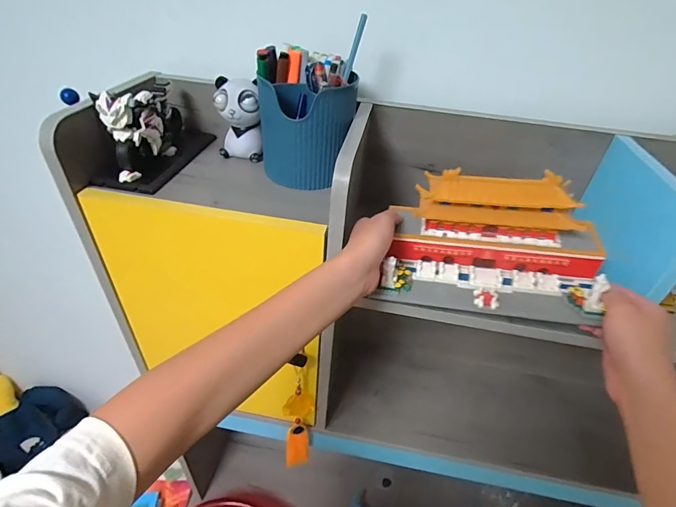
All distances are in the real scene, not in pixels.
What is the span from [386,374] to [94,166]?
0.585 m

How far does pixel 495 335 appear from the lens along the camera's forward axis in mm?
773

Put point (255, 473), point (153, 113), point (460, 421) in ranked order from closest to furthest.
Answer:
point (153, 113), point (460, 421), point (255, 473)

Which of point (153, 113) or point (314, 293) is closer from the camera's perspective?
point (314, 293)

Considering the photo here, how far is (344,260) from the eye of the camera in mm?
349

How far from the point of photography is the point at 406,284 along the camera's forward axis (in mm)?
411

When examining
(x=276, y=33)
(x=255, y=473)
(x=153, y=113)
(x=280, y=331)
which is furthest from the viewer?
(x=255, y=473)

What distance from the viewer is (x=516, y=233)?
403 mm

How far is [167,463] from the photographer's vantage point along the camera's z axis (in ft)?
0.890

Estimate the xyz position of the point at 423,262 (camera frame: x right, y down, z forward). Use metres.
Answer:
(0.095, 0.010, 0.425)

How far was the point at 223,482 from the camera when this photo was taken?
101.7 cm

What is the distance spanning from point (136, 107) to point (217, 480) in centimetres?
96.6

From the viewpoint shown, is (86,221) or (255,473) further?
(255,473)

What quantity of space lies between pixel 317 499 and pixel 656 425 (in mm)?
945

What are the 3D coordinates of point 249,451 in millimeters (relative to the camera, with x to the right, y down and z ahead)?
(-243, 542, 1049)

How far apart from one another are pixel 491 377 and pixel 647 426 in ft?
1.580

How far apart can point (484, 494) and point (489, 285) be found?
33.87 inches

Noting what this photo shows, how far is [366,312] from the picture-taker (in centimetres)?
76.7

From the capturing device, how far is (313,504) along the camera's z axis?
1003mm

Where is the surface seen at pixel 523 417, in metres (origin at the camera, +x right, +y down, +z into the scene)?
(0.335, 0.296, 0.692)

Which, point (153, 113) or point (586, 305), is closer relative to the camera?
point (586, 305)

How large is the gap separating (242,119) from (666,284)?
49.7 cm

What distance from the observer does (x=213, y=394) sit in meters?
0.282
